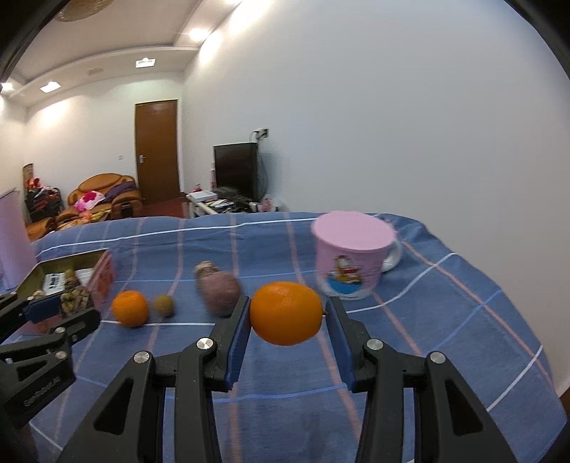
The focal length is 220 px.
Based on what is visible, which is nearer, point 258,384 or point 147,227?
point 258,384

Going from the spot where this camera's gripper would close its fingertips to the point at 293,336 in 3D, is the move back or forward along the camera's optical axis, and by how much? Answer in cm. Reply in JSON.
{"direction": "back", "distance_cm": 2.9}

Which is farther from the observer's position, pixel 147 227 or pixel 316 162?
pixel 316 162

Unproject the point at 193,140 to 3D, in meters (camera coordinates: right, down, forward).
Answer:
(-1.466, -1.653, 2.933)

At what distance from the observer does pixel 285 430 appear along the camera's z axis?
0.12 metres

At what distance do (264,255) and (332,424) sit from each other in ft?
0.83

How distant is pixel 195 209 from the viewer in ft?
7.22

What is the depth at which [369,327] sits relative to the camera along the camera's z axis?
8.63 inches

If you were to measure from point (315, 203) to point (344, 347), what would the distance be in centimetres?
127.0

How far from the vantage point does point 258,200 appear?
1.61m

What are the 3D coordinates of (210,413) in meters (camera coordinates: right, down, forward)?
(-0.022, 0.048, 0.046)

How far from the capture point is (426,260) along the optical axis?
0.850 feet

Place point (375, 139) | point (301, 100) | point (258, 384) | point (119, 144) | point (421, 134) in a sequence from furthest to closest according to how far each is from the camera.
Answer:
point (119, 144), point (301, 100), point (375, 139), point (421, 134), point (258, 384)

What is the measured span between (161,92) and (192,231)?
4555mm

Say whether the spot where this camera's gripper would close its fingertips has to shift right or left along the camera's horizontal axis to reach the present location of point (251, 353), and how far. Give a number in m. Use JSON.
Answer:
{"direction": "left", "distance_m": 0.035}

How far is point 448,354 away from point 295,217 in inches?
11.77

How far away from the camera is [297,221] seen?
13.93 inches

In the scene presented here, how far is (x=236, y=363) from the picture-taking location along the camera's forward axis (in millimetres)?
73

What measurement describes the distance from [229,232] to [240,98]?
193.8 centimetres

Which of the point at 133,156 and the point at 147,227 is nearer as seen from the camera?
the point at 147,227

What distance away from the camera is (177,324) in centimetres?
21.1

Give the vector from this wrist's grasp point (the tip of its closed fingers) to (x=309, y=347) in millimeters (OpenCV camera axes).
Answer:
(21, 63, 67)

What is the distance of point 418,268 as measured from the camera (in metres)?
0.26

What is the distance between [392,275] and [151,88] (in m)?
4.81

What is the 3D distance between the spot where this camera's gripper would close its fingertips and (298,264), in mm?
203

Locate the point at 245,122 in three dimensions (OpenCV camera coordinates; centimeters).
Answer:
(-37.4, -109.7, 170.2)

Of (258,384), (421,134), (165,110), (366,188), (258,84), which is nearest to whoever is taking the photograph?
(258,384)
